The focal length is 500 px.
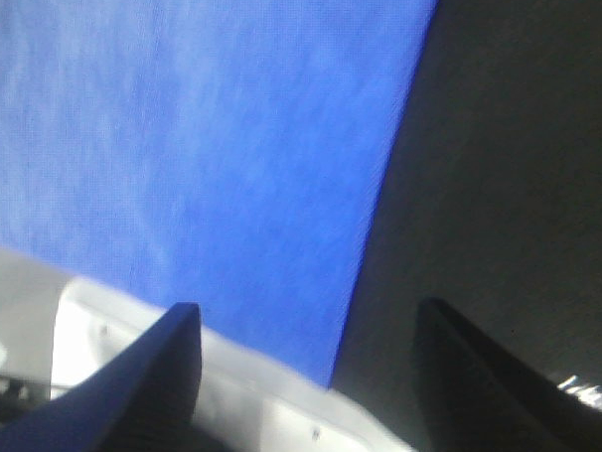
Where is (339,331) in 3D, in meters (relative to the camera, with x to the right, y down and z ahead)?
(0.022, 0.059, 0.283)

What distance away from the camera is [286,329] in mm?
297

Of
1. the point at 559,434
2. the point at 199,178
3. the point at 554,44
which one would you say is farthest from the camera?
the point at 199,178

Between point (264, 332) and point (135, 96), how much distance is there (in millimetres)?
157

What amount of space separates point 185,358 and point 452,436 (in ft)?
0.190

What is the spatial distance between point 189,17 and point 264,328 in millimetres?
180

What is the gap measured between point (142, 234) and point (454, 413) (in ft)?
0.824

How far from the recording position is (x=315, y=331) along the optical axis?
0.951 ft

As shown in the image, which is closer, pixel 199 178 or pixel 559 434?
pixel 559 434

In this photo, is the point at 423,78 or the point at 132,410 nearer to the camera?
the point at 132,410

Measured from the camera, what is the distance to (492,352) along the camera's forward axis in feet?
0.305

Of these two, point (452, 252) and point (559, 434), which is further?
point (452, 252)

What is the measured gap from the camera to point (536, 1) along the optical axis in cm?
20.7

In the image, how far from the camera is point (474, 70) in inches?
8.77

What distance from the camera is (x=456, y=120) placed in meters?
0.232

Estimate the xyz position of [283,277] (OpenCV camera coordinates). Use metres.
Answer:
(-0.010, 0.030, 0.287)

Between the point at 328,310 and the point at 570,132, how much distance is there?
0.150 meters

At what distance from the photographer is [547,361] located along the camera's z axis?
0.251m

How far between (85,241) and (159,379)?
262 millimetres

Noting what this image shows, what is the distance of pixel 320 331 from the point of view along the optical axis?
0.289 meters

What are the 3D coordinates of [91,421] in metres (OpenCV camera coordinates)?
(-0.029, 0.027, 0.071)

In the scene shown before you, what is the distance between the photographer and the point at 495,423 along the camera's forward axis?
0.265 feet

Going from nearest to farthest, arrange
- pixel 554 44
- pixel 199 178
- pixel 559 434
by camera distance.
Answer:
pixel 559 434
pixel 554 44
pixel 199 178
